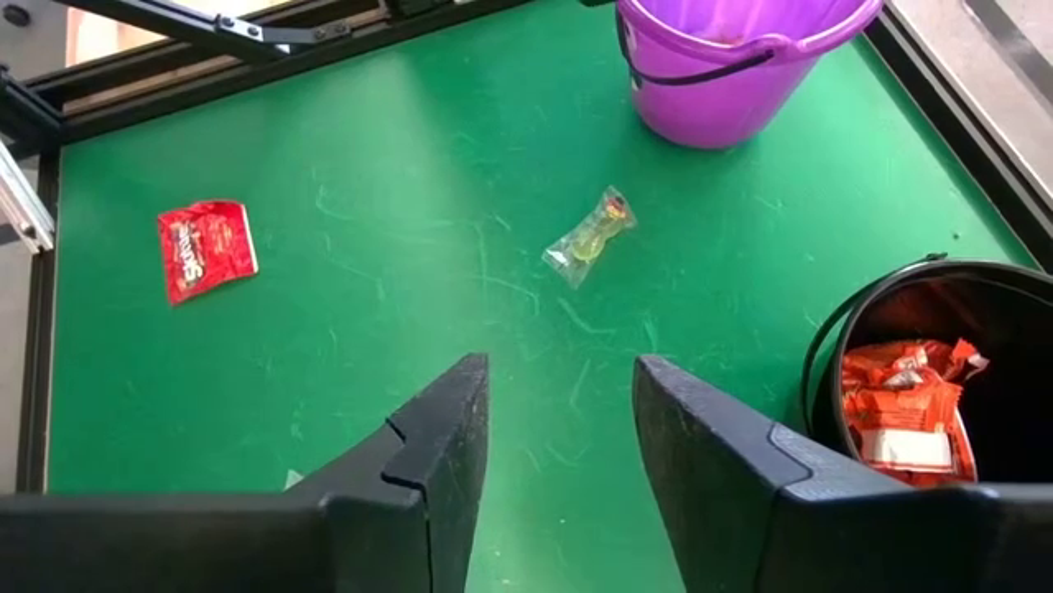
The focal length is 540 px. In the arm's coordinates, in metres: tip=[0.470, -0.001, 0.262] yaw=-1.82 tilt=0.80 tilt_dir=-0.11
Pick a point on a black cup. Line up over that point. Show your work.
Black cup: at (930, 387)
Spot straight below the gripper: (596, 489)
Gap right in the picture ≈ 0.180 m
Gap up in the picture ≈ 0.043 m
Picture right, in the arm's axes = (cos(yaw), sin(yaw)) = (cos(-1.82), sin(-1.82)) = (-0.247, -0.969)
Picture up, in the arm's axes = (-sin(yaw), cos(yaw)) = (0.969, -0.247)
Move = gap right × picture right + gap up × picture up = 0.180 × (-0.247, -0.969) + 0.043 × (0.969, -0.247) = (-0.003, -0.185) m
Goal = tip + move = (0.470, -0.001) + (-0.003, -0.185) = (0.467, -0.186) m
Distance to move = √((-0.003)² + (-0.185)²) = 0.185 m
Lined up before moving (within 0.02 m)? 0.185 ≥ 0.02, so no
